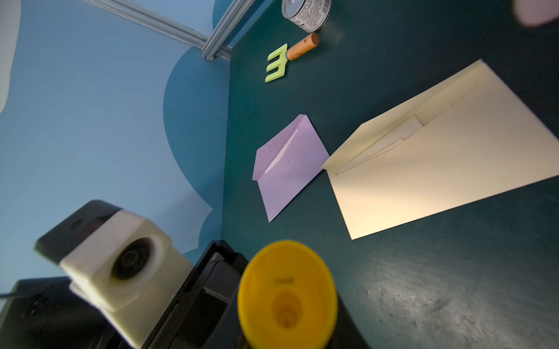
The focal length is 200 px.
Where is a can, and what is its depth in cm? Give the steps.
Location: (307, 12)
Endpoints: (283, 16), (328, 16)
Apparent span = 328 - 283 = 45 px
Actual span ≈ 8.4 cm
Depth = focal length * actual span / apparent span = 200 * 8.4 / 45 = 37.3 cm
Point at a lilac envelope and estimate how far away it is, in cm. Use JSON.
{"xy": [286, 169], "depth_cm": 43.0}
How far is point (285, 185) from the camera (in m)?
0.430
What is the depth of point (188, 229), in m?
0.636
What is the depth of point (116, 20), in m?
0.559
